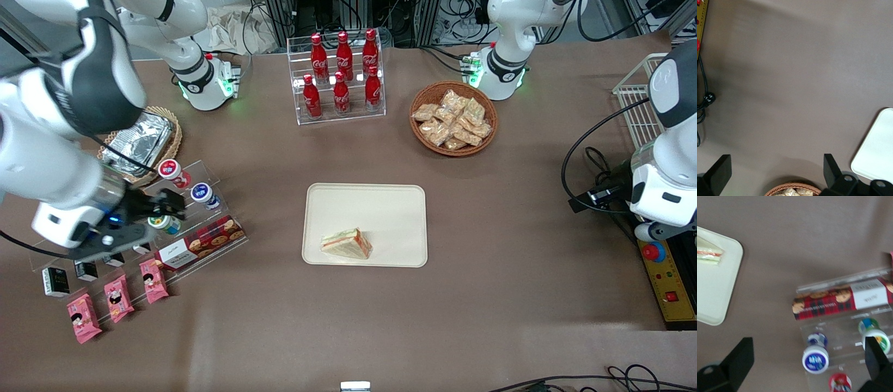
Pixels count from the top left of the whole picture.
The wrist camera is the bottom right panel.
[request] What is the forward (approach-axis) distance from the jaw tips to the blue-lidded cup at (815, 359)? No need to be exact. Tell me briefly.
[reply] 9 inches from the fingertips.
